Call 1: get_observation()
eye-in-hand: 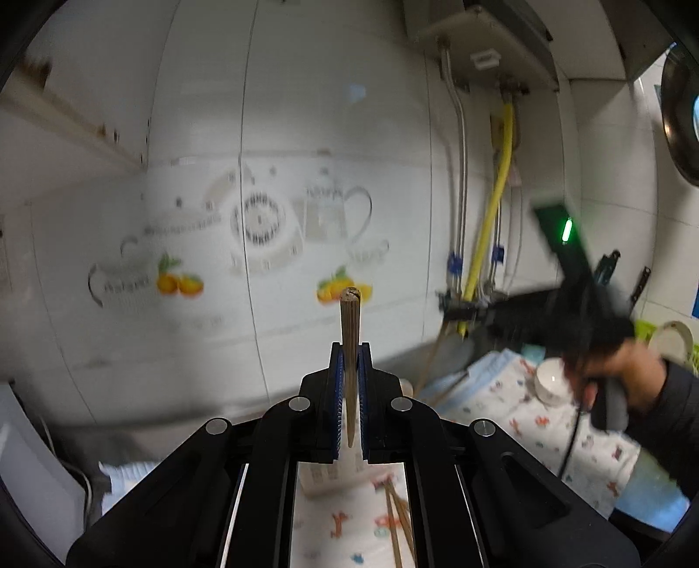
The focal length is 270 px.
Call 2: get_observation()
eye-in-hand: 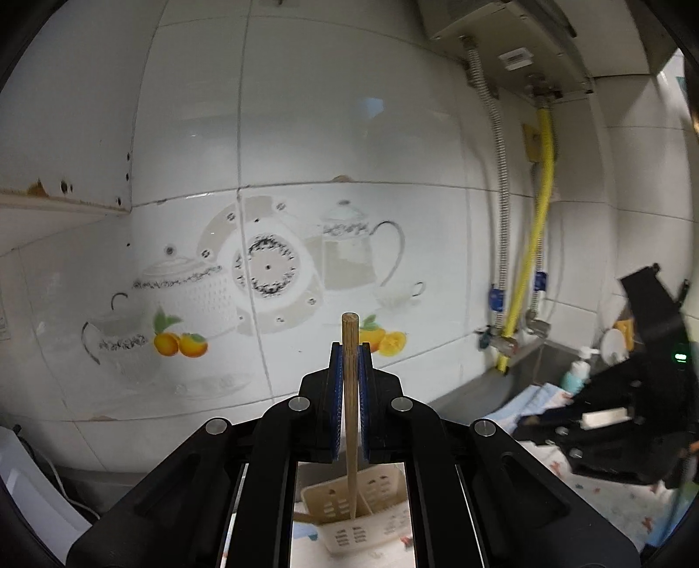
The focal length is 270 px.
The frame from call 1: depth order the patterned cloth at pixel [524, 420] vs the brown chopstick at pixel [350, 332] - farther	patterned cloth
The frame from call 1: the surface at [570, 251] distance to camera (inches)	5.3
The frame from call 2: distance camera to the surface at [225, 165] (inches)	9.4
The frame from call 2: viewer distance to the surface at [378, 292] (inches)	13.5
